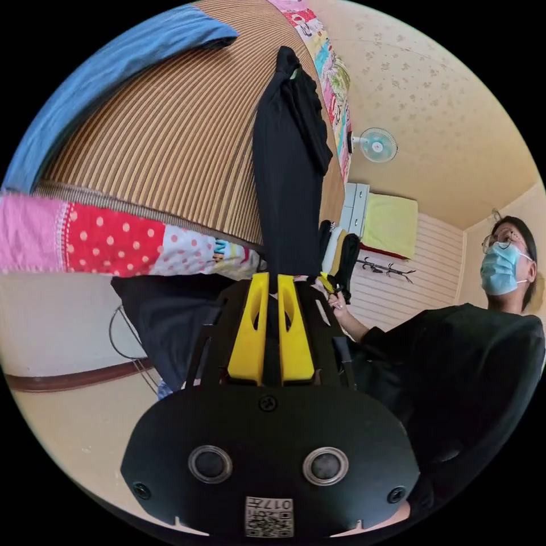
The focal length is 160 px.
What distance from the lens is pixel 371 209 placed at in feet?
7.26

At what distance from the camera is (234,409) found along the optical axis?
44mm

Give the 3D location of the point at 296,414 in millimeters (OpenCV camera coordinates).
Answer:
(7, 46, 43)

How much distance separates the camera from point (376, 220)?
2.21 m

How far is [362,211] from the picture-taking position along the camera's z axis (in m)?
2.15

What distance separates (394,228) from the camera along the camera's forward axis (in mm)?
2104

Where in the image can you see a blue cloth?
(102, 73)

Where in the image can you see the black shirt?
[287,170]

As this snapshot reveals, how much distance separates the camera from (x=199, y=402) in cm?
4.4

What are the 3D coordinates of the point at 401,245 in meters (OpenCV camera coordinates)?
(2.057, -0.528, 2.091)

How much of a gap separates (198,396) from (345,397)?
0.06 m

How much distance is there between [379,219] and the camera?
219.0cm

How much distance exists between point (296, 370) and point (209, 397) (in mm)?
38

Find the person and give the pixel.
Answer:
[472, 352]

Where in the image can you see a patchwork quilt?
[114, 239]

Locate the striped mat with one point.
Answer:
(170,130)

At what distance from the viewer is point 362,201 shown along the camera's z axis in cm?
213.9
